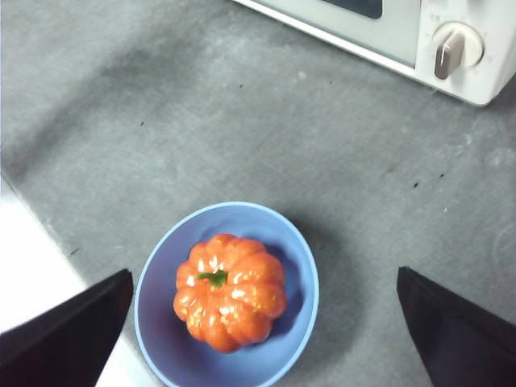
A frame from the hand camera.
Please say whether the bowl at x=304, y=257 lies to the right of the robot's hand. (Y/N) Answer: Y
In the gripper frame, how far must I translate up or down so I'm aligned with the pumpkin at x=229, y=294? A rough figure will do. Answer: Down by 0.08 m
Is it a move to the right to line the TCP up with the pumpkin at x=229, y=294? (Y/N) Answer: N
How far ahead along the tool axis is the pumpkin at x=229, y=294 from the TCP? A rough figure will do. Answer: 0.10 m
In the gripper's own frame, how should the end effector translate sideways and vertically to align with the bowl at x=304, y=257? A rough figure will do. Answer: Right by 0.03 m; down by 0.07 m
